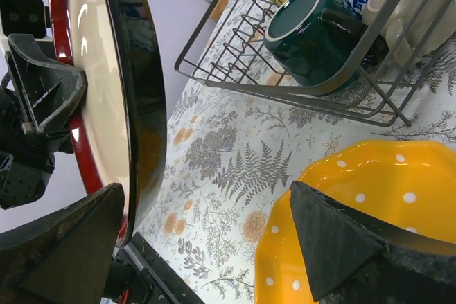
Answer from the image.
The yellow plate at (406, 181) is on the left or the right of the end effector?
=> right
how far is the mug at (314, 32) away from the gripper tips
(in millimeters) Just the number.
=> 209
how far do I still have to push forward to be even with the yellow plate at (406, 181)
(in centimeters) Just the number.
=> 4.0
